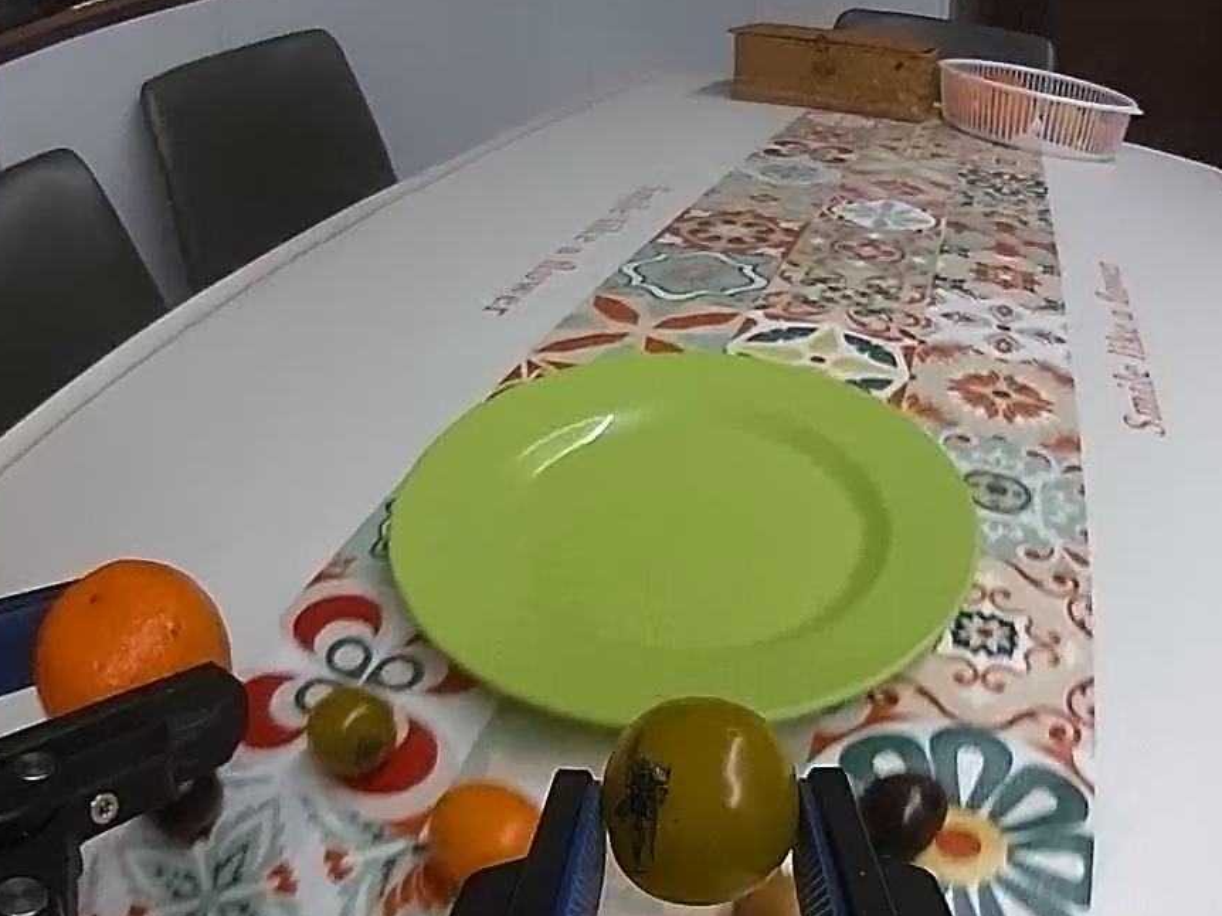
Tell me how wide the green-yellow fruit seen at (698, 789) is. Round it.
3 cm
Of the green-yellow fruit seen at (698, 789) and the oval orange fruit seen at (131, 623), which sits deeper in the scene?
The oval orange fruit
